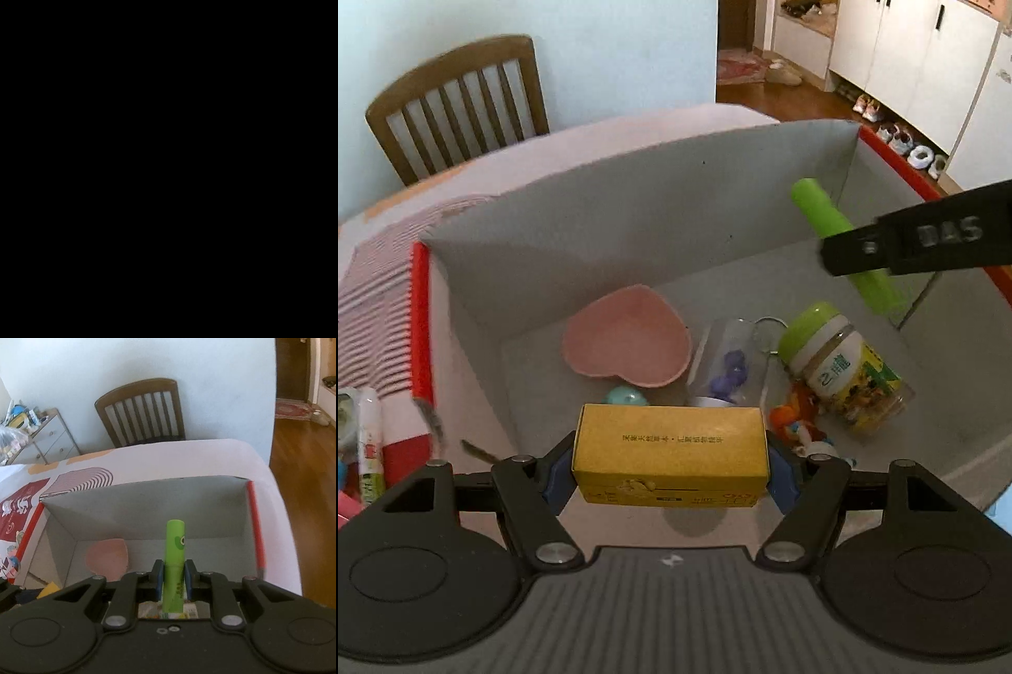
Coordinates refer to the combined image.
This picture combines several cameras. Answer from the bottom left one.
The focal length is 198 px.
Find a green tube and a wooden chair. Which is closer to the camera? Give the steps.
Green tube: at (175, 563), depth ≈ 12.8 cm
Wooden chair: at (142, 412), depth ≈ 97.5 cm
Comparison: 12.8 < 97.5
Answer: green tube
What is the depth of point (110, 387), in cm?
85.3
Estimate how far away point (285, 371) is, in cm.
164.6
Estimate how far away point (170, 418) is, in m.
0.991
